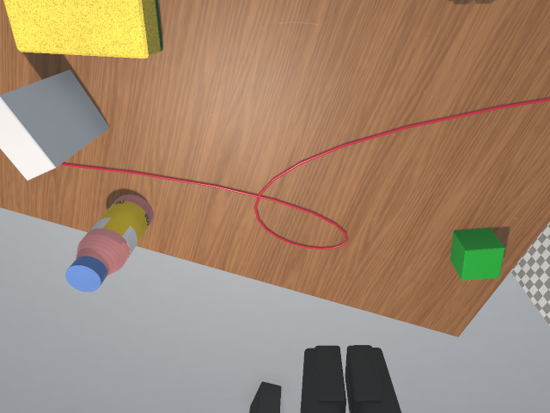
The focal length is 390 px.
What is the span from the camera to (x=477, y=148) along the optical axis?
38.5 cm

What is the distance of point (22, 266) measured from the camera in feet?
4.913

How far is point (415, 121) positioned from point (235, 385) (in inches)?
66.03

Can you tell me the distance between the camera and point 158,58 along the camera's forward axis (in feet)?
1.200

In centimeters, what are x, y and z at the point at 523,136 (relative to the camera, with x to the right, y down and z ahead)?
(24.6, -6.9, 37.6)

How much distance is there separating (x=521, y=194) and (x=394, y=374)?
1.488 m

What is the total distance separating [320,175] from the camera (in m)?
0.412

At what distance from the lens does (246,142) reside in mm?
399

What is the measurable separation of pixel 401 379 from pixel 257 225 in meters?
1.543

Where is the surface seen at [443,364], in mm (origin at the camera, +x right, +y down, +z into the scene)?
(713, 664, 1623)

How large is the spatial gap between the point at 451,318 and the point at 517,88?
293 mm

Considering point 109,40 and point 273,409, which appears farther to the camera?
point 273,409

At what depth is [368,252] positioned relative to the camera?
45.6 centimetres

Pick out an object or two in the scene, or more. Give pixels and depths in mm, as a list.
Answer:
- sponge (86,27): 319 mm
- bottle (109,243): 368 mm
- box (41,123): 319 mm
- cube (477,254): 399 mm

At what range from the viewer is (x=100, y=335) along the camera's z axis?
165.6cm

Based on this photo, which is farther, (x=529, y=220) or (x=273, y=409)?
(x=273, y=409)

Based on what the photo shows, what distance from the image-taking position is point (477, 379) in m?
1.659

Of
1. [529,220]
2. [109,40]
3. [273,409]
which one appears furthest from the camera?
[273,409]
